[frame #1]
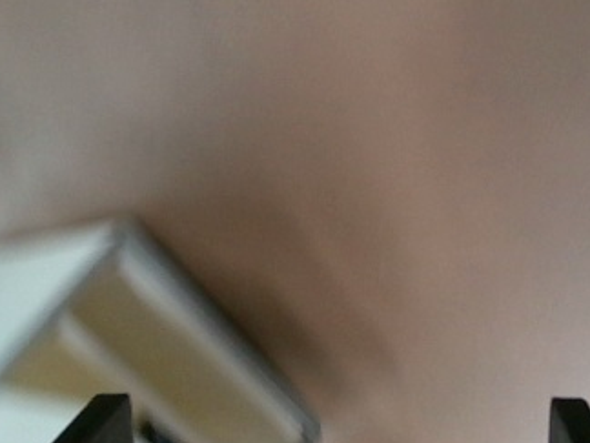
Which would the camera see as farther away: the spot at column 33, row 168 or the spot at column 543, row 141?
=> The spot at column 33, row 168.
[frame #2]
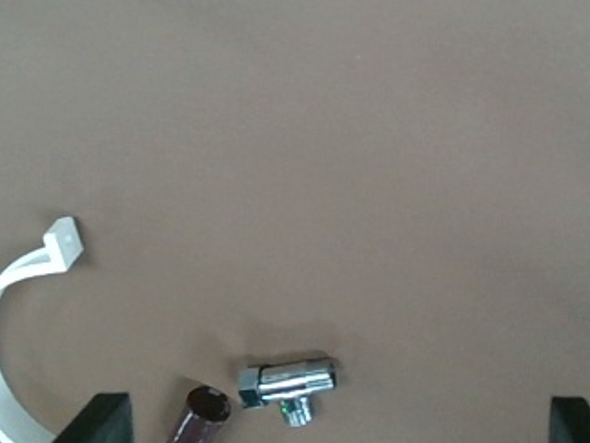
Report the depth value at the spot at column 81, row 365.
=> 0.489 meters.
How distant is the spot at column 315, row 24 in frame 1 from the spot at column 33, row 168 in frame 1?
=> 0.358 meters.
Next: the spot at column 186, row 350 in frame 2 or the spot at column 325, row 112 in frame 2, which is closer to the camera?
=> The spot at column 325, row 112 in frame 2.
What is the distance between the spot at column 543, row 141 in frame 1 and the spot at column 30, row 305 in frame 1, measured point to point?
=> 0.422 meters.
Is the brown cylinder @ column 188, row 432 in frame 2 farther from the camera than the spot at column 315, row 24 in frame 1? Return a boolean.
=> True
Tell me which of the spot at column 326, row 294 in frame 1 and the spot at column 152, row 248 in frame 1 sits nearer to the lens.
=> The spot at column 326, row 294 in frame 1.
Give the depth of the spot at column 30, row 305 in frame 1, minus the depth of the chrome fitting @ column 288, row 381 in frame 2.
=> 0.130 meters.
